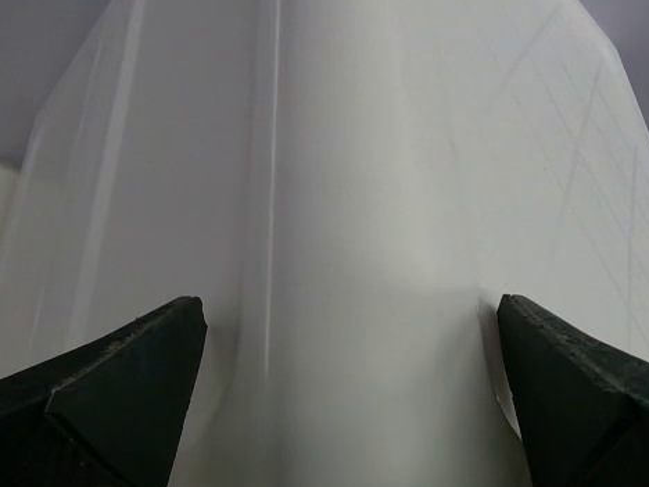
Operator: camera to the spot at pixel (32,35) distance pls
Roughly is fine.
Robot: 39 centimetres
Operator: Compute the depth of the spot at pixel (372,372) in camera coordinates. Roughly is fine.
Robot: 12 centimetres
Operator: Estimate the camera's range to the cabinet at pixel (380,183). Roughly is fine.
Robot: 14 centimetres
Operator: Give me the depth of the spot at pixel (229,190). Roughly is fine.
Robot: 16 centimetres
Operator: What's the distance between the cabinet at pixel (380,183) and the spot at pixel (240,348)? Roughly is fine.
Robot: 5 centimetres
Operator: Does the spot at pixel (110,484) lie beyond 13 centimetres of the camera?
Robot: no
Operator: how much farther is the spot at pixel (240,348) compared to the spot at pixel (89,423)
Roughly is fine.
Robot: 4 centimetres
